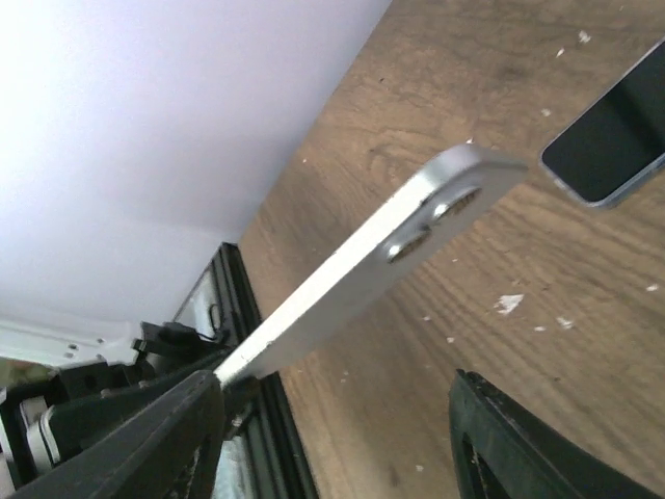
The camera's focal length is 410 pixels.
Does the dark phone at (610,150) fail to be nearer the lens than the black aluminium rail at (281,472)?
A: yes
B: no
B: no
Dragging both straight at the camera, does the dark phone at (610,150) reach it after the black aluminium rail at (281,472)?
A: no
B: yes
A: no
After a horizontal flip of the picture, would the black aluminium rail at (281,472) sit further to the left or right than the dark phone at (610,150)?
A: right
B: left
A: right
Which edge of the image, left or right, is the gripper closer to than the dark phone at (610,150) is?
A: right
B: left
B: left
